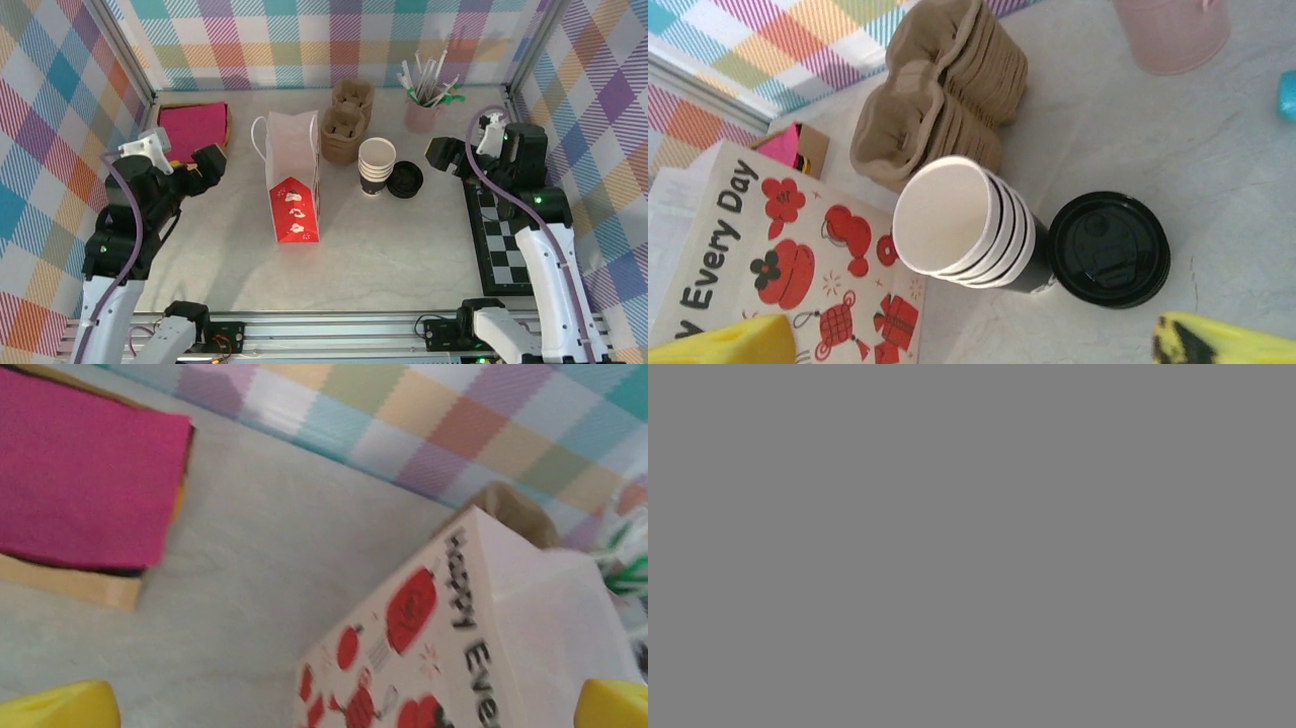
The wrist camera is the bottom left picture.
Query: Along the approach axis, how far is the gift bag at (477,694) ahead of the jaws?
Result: 10.0 cm along the approach axis.
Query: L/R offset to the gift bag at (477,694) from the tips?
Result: 6.7 cm to the right, roughly.
